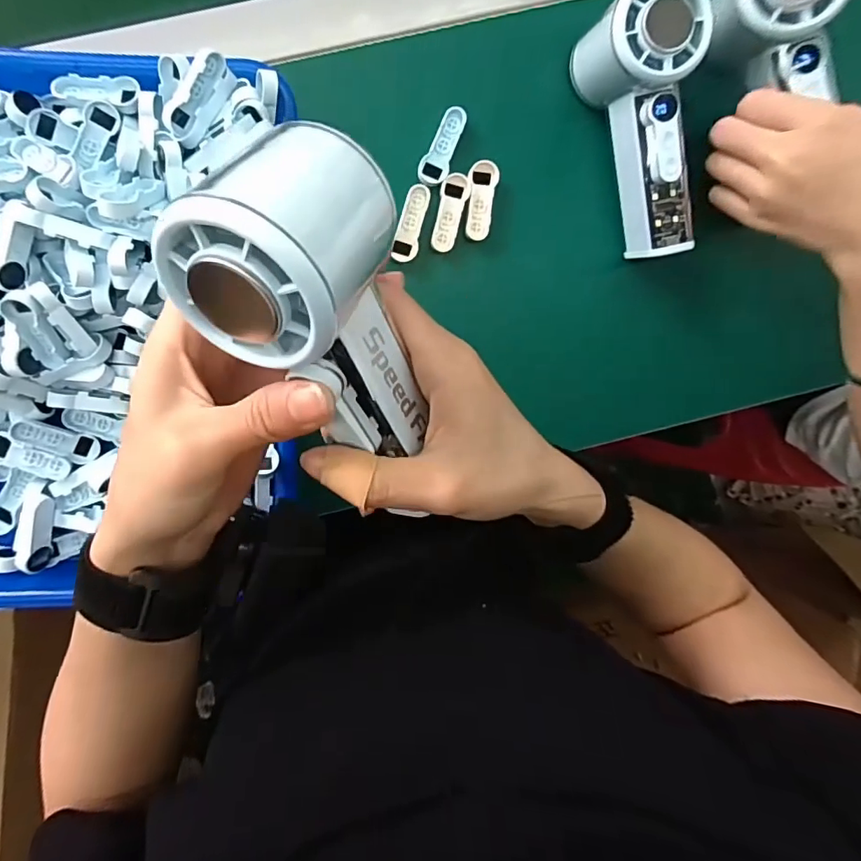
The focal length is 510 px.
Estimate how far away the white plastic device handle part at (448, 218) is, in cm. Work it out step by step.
Edge pixels: (460, 173), (437, 252)
Real span ≈ 5.5 cm
Apparent span = √((460 - 437)² + (252 - 173)²) = 82 px
Depth = focal length × real span / apparent span = 510 × 5.5 / 82 = 34.2 cm
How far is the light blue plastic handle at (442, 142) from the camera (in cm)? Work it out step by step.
Edge pixels: (463, 108), (425, 185)
Real span ≈ 5.6 cm
Apparent span = √((463 - 425)² + (185 - 108)²) = 86 px
Depth = focal length × real span / apparent span = 510 × 5.6 / 86 = 33.2 cm
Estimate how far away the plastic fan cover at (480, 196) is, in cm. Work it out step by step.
Edge pixels: (485, 159), (480, 242)
Real span ≈ 5.5 cm
Apparent span = √((485 - 480)² + (242 - 159)²) = 83 px
Depth = focal length × real span / apparent span = 510 × 5.5 / 83 = 33.8 cm
